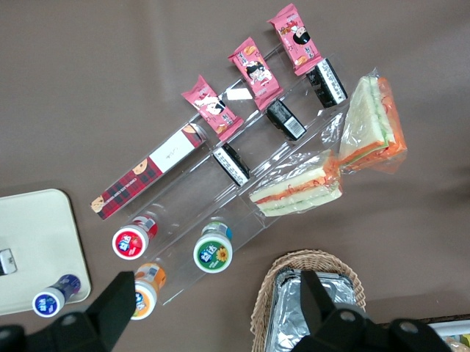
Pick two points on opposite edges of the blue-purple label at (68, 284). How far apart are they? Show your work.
True span ≈ 4.7 cm
Edges: (61, 291), (77, 277)
Span in pixels = √((77 − 61)² + (291 − 277)²) = 21 px
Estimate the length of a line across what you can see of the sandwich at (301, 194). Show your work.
True span ≈ 5.8 cm
Edges: (289, 172), (309, 208)
Span in pixels = √((309 − 289)² + (208 − 172)²) = 41 px
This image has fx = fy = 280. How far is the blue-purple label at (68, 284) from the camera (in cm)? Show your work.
Depth = focal length × true span ÷ span in pixels = 280 × 4.7 ÷ 21 = 62.7 cm
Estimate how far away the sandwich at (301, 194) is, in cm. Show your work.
Depth = focal length × true span ÷ span in pixels = 280 × 5.8 ÷ 41 = 39.6 cm
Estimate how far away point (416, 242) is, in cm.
63.4
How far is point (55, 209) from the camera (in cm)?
62.1
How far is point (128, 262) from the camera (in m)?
0.640
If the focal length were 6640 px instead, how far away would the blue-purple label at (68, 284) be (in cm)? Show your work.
Depth = focal length × true span ÷ span in pixels = 6640 × 4.7 ÷ 21 = 1486.1 cm
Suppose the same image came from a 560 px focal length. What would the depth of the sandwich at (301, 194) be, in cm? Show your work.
Depth = focal length × true span ÷ span in pixels = 560 × 5.8 ÷ 41 = 79.2 cm
